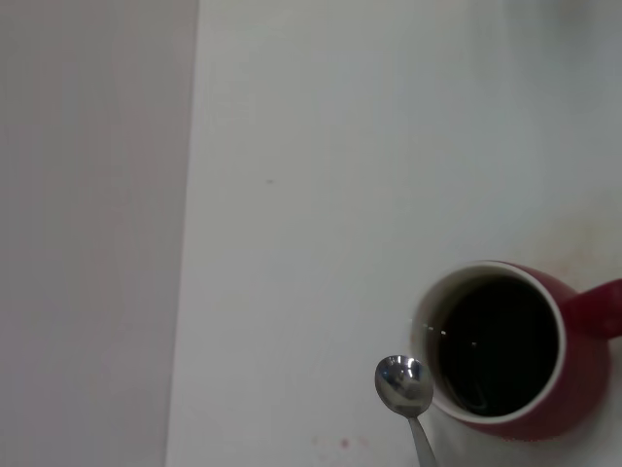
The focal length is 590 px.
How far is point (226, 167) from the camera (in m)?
0.58
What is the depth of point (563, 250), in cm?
37.1
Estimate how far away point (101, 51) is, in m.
0.54
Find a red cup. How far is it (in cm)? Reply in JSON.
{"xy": [588, 316], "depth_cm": 28.9}
